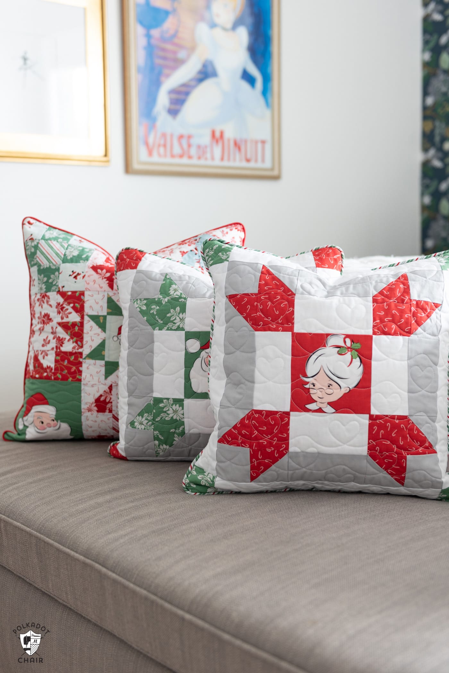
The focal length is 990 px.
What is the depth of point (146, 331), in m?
2.103
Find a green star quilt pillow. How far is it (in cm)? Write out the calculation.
Location: (171, 354)
Endpoints: (133, 459), (218, 253)
Apparent size = √((218 - 133)² + (459 - 253)²) = 223 px
True size ≈ 47.0 cm
Distance = focal length · true size / apparent size = 990 · 47.0 / 223 = 208.7 cm
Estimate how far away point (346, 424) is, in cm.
184.9
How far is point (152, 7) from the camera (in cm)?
302.3
